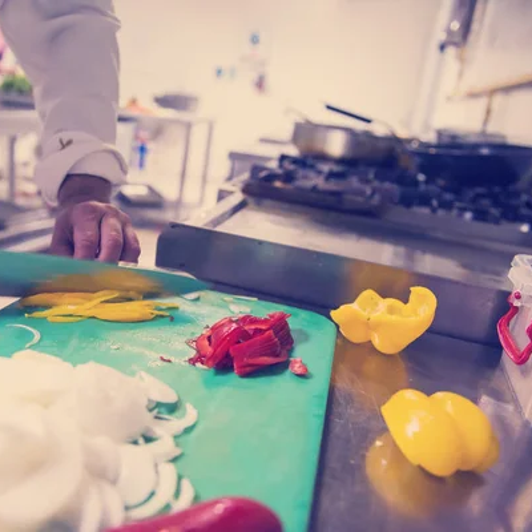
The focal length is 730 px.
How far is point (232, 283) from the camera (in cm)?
80.9
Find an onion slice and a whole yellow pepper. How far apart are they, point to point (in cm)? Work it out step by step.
Onion slice: pixel (136, 475), depth ≈ 47.8 cm
Whole yellow pepper: pixel (440, 431), depth ≈ 50.5 cm
Offset in the image plane ≈ 20.9 cm
Depth offset = 50.5 - 47.8 = 2.7 cm
Straight-line distance = √(offset in the image plane² + depth offset²) = √(20.9² + 2.7²) = 21.1 cm
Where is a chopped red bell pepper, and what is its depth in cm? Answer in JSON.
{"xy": [244, 343], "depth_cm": 62.3}
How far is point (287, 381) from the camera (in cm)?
61.7
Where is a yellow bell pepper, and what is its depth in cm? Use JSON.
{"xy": [97, 307], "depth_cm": 70.5}
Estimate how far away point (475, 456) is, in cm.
50.7
